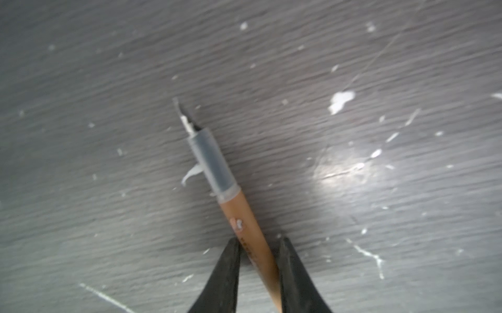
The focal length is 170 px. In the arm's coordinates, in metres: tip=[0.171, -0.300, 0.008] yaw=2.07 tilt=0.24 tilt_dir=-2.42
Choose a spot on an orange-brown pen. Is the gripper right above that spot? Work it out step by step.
Orange-brown pen: pixel (232, 201)
Spot straight below the gripper: (255, 250)
Gap right in the picture ≈ -0.011 m
Gap up in the picture ≈ 0.031 m
Picture right, in the arm's axes = (cos(yaw), sin(yaw)) = (cos(2.07), sin(2.07)) = (-0.479, 0.878)
Picture up, in the arm's axes = (-sin(yaw), cos(yaw)) = (-0.878, -0.479)
Move = gap right × picture right + gap up × picture up = -0.011 × (-0.479, 0.878) + 0.031 × (-0.878, -0.479) = (-0.022, -0.025) m
New position = tip + move = (0.171, -0.300) + (-0.022, -0.025) = (0.149, -0.325) m
Distance to move = √((-0.022)² + (-0.025)²) = 0.033 m
Lined up (within 0.02 m)? 0.033 ≥ 0.02, so no
